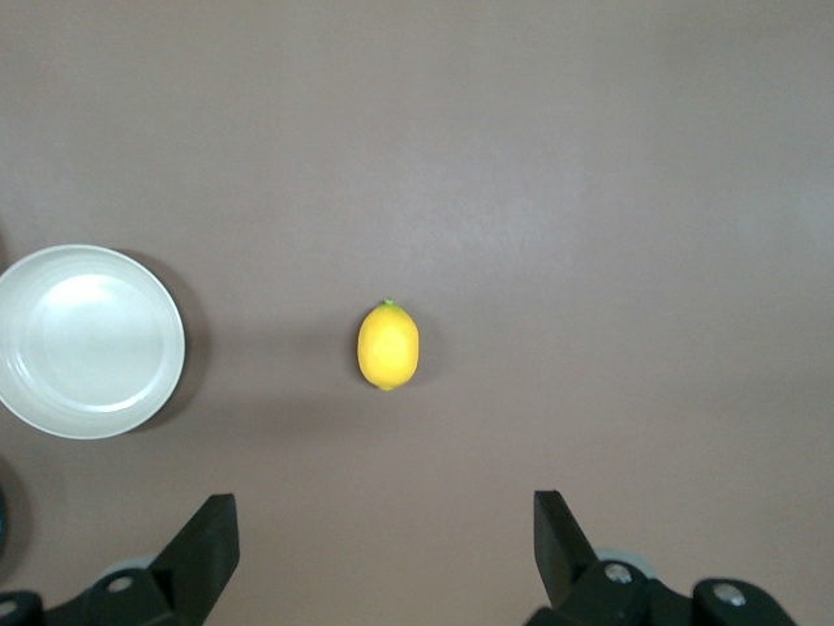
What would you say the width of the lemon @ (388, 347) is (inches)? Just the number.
2.6
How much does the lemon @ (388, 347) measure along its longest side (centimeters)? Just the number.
9.2
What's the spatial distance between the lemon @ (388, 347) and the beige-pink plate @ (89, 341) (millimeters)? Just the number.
315
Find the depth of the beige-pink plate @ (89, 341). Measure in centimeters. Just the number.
52.0
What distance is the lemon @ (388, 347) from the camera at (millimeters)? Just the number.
495
